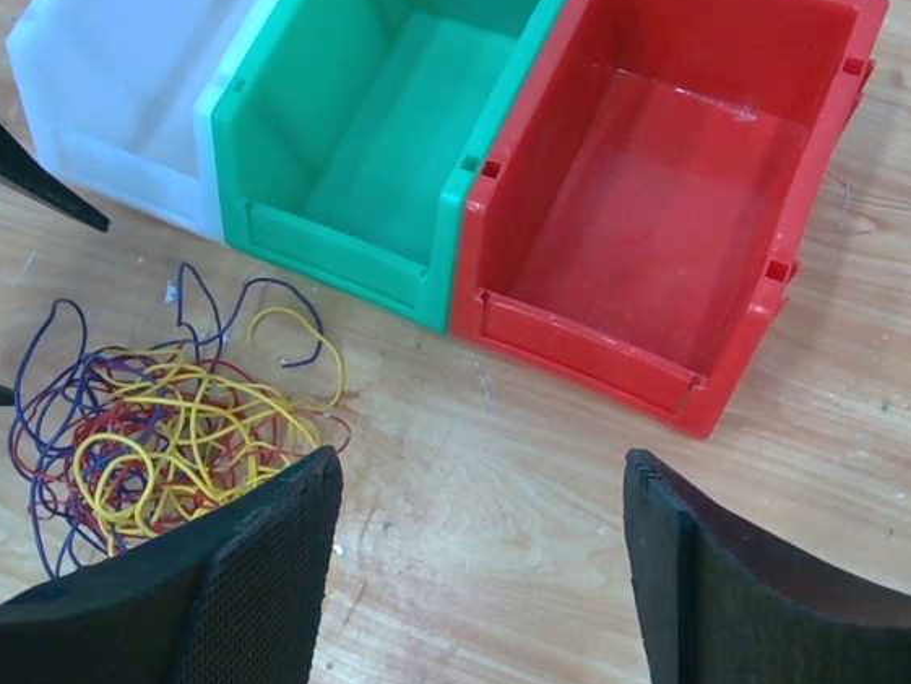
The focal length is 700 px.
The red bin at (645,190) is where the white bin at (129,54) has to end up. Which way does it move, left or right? Right.
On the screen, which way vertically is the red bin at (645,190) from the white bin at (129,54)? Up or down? Down.
